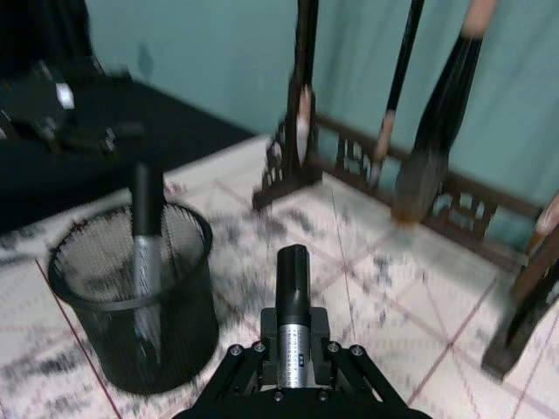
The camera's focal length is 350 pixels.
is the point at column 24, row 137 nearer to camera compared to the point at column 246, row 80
Yes
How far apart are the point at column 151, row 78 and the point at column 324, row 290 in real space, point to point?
0.624 metres
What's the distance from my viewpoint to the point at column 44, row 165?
0.444 metres
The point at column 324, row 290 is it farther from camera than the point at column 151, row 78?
No
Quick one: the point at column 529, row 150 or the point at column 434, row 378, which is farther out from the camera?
The point at column 529, row 150
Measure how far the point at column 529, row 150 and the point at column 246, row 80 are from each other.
0.378 metres
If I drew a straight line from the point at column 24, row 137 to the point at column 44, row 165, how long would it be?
0.199 metres
